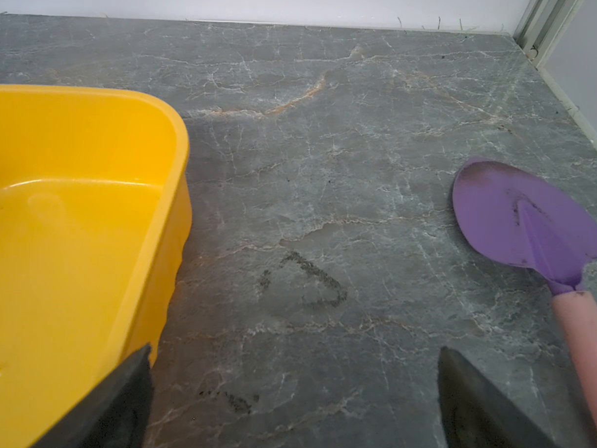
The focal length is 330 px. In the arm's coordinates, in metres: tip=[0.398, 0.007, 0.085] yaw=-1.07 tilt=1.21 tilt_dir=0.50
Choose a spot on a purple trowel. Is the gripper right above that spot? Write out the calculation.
Purple trowel: at (525, 219)
Where the gripper would land: (290, 417)
Offset right in the image: about 0.133 m
Offset up in the image: about 0.083 m
Image right, in the arm's axes = (cos(yaw), sin(yaw)) = (cos(-1.07), sin(-1.07)) = (0.480, -0.877)
Image up, in the arm's axes = (-sin(yaw), cos(yaw)) = (0.877, 0.480)
Move = offset right * image right + offset up * image up = 0.133 * (0.480, -0.877) + 0.083 * (0.877, 0.480) = (0.137, -0.077) m
New position = tip + move = (0.398, 0.007) + (0.137, -0.077) = (0.535, -0.070) m
Length of the move = sqrt(0.137^2 + (-0.077)^2) = 0.157 m
Lined up (within 0.02 m)? 0.157 >= 0.02, so no
